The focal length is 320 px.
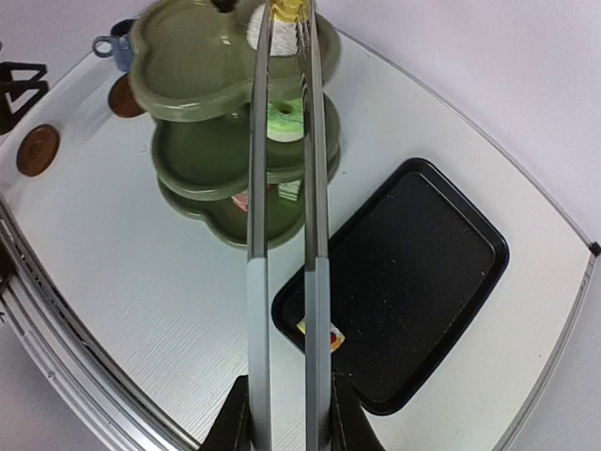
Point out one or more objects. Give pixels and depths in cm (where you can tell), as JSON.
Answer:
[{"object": "black tray", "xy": [423, 272], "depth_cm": 45.7}, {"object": "yellow cake", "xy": [286, 8]}]

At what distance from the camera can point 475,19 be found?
1.197ft

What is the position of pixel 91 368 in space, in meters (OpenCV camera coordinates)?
(-0.305, 0.215, 0.388)

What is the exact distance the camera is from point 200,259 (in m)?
0.449

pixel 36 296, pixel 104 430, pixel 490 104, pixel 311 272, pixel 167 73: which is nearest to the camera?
pixel 311 272

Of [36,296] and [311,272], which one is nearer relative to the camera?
[311,272]

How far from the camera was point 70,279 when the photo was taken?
430 millimetres

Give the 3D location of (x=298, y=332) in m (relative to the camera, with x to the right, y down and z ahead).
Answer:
(0.006, 0.143, 0.421)

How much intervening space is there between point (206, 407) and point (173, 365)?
76 mm

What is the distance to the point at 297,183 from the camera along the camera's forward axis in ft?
1.449

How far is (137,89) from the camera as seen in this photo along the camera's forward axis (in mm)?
220

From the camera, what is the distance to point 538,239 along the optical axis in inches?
18.86

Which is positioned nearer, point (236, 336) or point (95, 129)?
point (236, 336)

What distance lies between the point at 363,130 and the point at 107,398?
58.9 cm

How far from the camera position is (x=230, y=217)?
0.461m

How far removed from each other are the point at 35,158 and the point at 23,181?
5.1 cm

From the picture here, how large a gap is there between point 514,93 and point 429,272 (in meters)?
0.329

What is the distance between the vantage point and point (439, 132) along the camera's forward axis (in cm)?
52.1
